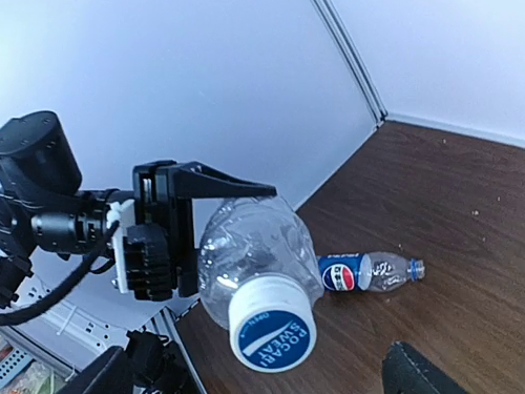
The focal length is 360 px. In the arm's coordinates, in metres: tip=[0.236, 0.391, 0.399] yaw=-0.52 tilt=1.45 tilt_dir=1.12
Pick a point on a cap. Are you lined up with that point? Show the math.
Cap: pixel (272, 326)
Where the gripper would land if lowered straight down: below the image
Gap right in the image ≈ -0.002 m
Gap up in the image ≈ 0.024 m
Image right, in the arm's axes = (cos(yaw), sin(yaw)) = (cos(-0.52), sin(-0.52)) = (0.868, -0.497)
Image up, in the arm's axes = (-sin(yaw), cos(yaw)) = (0.497, 0.868)
Move = gap right × image right + gap up × image up = -0.002 × (0.868, -0.497) + 0.024 × (0.497, 0.868) = (0.010, 0.022) m
Goal = tip + move = (0.236, 0.391) + (0.010, 0.022) = (0.246, 0.413) m
Length of the move = √(0.010² + 0.022²) = 0.024 m
Lined up (within 0.02 m)? 0.024 ≥ 0.02, so no
